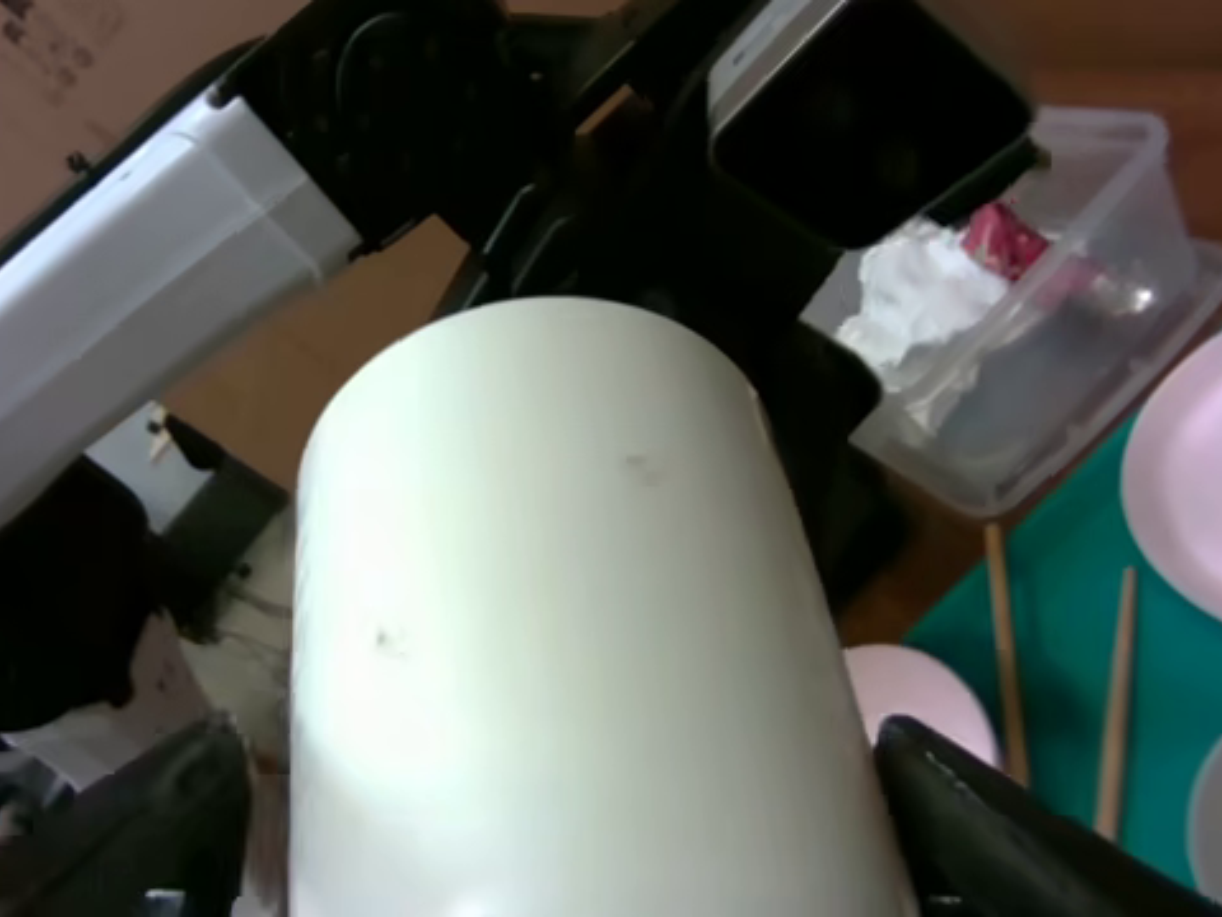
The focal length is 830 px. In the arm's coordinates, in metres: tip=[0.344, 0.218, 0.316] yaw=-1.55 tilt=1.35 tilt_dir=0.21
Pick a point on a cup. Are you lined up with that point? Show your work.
Cup: pixel (563, 635)
Where the gripper would land if it went straight down: (553, 758)
Gap right in the image ~ 0.016 m
Gap up in the image ~ 0.000 m
Image right, in the arm's axes = (cos(yaw), sin(yaw)) = (cos(-1.55), sin(-1.55)) = (0.021, -1.000)
Image up, in the arm's axes = (-sin(yaw), cos(yaw)) = (1.000, 0.021)
Move = gap right * image right + gap up * image up = 0.016 * (0.021, -1.000) + 0.000 * (1.000, 0.021) = (0.000, -0.016) m
New position = tip + move = (0.344, 0.218) + (0.000, -0.016) = (0.344, 0.202) m
Length of the move = sqrt(0.000**2 + (-0.016)**2) = 0.016 m
Lined up (within 0.02 m)? 0.016 < 0.02, so yes
